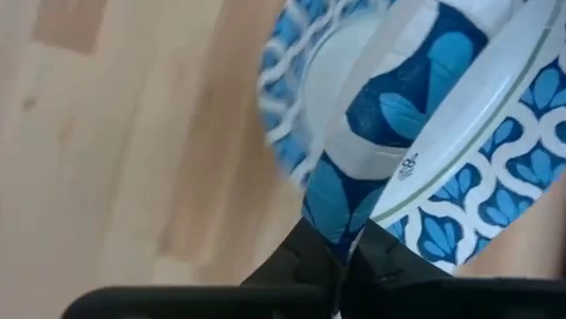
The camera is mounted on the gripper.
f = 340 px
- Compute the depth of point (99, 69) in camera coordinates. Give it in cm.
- 27.5 cm
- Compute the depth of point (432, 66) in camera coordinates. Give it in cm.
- 6.1 cm
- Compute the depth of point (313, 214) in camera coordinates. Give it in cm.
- 8.1 cm
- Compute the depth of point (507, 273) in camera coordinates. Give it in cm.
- 34.0 cm
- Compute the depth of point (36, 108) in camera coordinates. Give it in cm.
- 26.7 cm
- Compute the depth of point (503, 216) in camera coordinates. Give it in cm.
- 18.1 cm
